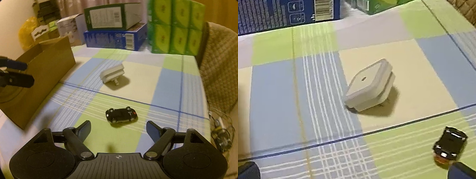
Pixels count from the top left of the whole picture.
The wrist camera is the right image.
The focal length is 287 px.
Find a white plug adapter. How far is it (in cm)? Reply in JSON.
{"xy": [368, 89], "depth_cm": 34.8}
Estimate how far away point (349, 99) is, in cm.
37.1
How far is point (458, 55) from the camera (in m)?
0.488
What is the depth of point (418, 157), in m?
0.341
